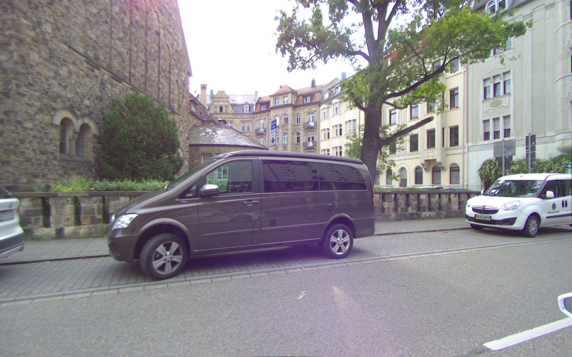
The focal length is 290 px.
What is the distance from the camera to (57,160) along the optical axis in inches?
451

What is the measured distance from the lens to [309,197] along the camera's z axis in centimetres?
552

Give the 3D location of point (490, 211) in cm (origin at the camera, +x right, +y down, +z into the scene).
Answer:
(614, 89, 889)

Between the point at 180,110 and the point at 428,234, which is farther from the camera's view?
the point at 180,110

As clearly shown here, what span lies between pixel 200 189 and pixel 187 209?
355 mm

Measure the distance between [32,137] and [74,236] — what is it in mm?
5661

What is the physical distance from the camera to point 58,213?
7.07 m

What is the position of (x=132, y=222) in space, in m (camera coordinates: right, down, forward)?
(-2.21, 0.56, 4.15)

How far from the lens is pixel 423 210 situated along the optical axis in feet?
39.4

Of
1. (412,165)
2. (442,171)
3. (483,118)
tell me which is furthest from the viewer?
(412,165)

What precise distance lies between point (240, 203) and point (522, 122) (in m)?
27.7

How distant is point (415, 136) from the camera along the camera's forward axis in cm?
3653

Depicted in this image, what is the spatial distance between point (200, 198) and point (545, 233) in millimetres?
10081

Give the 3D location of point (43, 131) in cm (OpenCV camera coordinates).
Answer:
(-896, -174, 1073)

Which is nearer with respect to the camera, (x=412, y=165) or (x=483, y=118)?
(x=483, y=118)

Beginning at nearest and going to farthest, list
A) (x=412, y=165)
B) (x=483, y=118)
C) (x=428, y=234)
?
1. (x=428, y=234)
2. (x=483, y=118)
3. (x=412, y=165)

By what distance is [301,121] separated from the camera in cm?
5605

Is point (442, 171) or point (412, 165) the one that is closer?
point (442, 171)

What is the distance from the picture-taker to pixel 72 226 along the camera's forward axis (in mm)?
7169

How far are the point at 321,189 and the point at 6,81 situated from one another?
11047 millimetres

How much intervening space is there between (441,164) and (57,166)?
1220 inches

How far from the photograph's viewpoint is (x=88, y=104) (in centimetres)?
1306

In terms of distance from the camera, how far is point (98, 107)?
1379 centimetres
